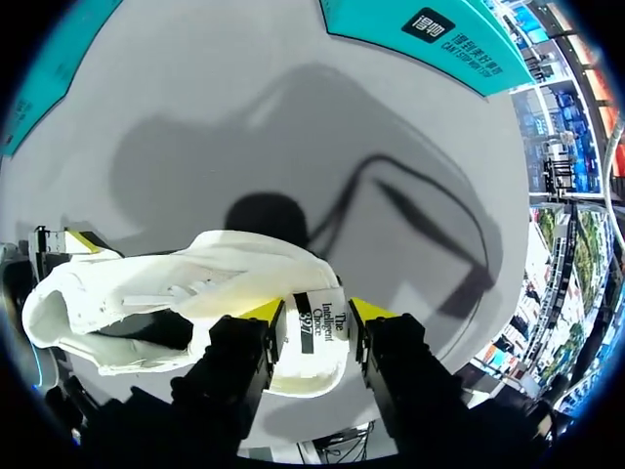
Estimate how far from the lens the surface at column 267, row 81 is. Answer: 16.2 cm.
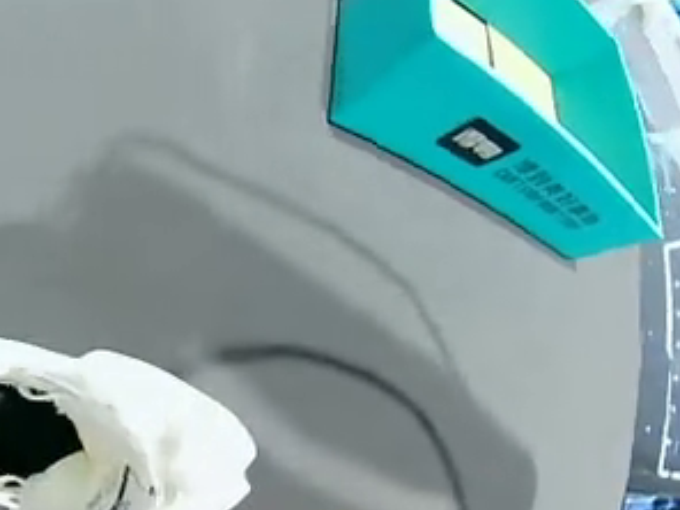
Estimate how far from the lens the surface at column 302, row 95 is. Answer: 40.2 cm.
